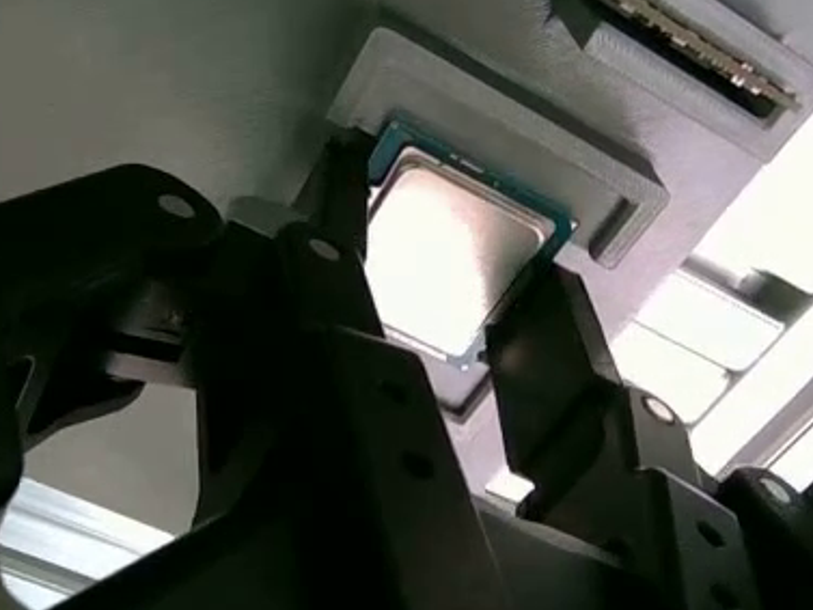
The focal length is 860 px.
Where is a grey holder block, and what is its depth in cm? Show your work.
Pixel: (408, 74)
Opposite edges: (354, 65), (649, 222)
Apparent size = sqrt((649 - 354)^2 + (222 - 65)^2) = 334 px
Physical size ≈ 5.7 cm
Depth = focal length * physical size / apparent size = 860 * 5.7 / 334 = 14.7 cm
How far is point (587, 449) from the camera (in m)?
0.121
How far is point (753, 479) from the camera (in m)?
0.115
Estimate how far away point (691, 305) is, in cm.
18.0
